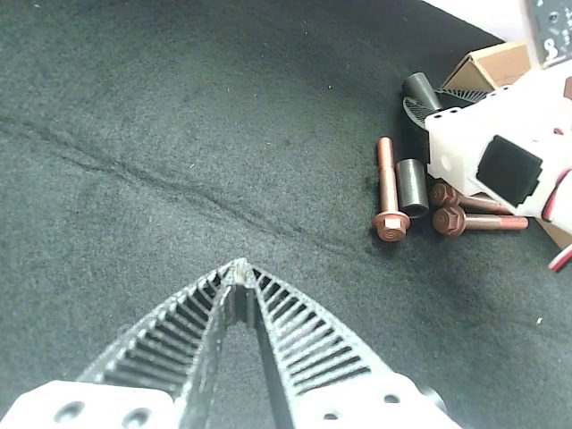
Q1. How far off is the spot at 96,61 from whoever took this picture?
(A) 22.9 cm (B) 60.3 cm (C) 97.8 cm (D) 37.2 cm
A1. A

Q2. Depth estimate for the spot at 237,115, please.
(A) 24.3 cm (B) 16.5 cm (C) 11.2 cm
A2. A

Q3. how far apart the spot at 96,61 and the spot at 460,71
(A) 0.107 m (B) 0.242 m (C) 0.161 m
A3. B

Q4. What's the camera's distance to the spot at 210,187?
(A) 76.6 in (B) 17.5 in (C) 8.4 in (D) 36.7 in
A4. C

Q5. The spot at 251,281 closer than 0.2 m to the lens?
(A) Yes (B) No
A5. A

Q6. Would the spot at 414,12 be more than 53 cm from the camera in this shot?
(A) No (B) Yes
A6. A

